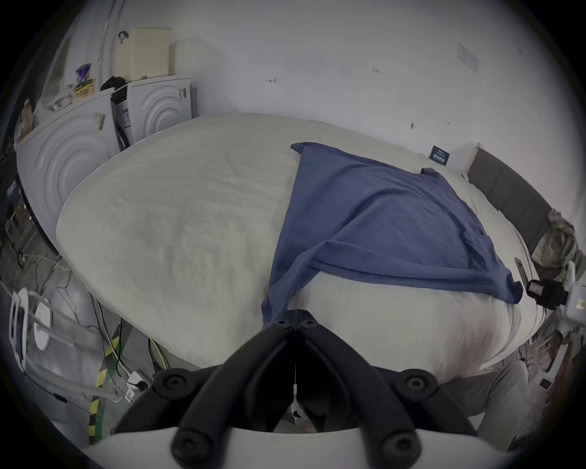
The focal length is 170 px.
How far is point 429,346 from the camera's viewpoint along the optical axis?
0.451ft

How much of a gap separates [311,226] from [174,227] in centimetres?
19.7

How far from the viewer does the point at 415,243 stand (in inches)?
9.46

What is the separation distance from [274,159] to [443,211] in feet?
1.478

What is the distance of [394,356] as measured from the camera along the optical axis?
0.442ft

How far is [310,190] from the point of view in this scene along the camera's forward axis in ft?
0.944

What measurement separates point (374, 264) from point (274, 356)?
17.1cm

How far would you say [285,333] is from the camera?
0.081 metres

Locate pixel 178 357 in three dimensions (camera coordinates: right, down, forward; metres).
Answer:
(-0.111, 0.118, 0.117)

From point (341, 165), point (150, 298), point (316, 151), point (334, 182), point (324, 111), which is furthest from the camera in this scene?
point (324, 111)

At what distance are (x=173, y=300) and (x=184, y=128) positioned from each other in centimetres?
82.7

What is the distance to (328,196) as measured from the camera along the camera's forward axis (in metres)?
0.289

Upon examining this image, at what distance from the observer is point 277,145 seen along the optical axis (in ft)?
1.520

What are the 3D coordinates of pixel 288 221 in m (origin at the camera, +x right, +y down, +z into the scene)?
(-0.007, -0.018, 0.237)

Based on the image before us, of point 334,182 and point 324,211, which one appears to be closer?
point 324,211

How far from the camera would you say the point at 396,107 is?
810mm

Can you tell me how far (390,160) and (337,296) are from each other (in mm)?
593

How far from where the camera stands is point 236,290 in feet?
0.561

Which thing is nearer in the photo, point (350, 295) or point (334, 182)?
point (350, 295)

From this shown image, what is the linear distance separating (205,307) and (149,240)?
137mm

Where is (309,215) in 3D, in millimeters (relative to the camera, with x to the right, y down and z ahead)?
(22, -29, 250)

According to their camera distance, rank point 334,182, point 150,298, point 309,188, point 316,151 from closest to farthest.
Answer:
point 150,298
point 309,188
point 334,182
point 316,151
